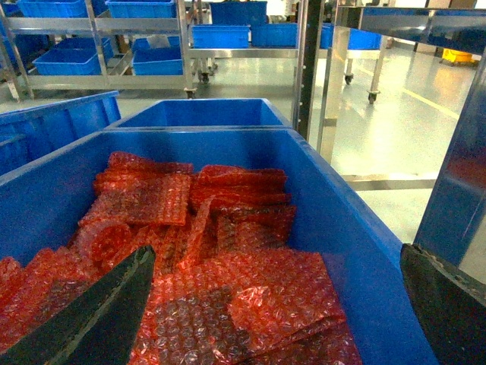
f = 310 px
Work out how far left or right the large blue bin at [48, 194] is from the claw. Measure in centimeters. From here, 25.1 centimeters left.
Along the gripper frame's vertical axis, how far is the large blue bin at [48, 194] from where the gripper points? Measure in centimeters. It's 11.6 centimeters down in the gripper's frame.
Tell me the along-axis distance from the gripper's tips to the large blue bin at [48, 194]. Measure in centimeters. Around 23.1 centimeters to go.
